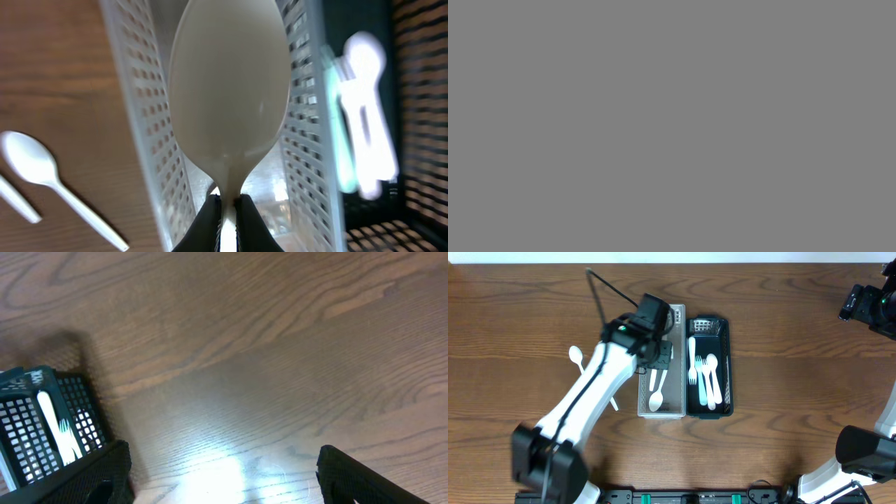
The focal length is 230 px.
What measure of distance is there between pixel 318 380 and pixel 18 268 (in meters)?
0.571

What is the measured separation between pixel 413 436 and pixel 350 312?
0.228m

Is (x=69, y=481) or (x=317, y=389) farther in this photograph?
(x=317, y=389)

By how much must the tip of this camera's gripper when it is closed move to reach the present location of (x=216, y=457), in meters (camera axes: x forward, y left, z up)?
(0.308, 0.009, -0.108)

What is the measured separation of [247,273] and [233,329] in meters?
0.094

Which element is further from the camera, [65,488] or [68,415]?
[68,415]

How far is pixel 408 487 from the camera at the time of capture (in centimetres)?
37.6

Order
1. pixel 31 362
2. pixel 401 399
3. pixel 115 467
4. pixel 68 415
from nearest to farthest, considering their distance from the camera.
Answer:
pixel 115 467 → pixel 68 415 → pixel 401 399 → pixel 31 362

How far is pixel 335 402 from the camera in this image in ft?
1.235

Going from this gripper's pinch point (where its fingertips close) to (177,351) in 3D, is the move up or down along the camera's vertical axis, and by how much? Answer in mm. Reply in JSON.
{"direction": "up", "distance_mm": 80}

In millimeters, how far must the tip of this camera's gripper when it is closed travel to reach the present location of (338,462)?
44

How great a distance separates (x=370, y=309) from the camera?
1.183 ft

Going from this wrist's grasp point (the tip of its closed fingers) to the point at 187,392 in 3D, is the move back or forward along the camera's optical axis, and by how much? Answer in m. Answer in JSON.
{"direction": "forward", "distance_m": 0.304}

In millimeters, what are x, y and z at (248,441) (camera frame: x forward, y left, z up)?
(395, -47, -112)

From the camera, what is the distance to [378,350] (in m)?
0.364

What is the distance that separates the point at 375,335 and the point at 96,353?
0.479m

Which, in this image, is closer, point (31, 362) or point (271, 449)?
point (271, 449)

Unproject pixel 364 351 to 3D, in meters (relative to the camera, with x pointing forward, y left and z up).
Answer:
(0.366, -0.231, 0.042)

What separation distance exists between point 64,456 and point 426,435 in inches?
24.81

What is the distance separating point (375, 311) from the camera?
0.360 metres

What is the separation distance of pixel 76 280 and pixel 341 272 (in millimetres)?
453

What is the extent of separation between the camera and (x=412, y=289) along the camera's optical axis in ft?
1.157

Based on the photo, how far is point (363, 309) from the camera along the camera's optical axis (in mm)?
362

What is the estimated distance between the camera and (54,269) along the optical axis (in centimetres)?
40.5

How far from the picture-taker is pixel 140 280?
1.287 feet

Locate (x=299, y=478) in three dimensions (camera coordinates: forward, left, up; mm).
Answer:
(392, -135, -177)

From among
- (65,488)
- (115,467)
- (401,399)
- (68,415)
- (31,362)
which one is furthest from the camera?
(31,362)
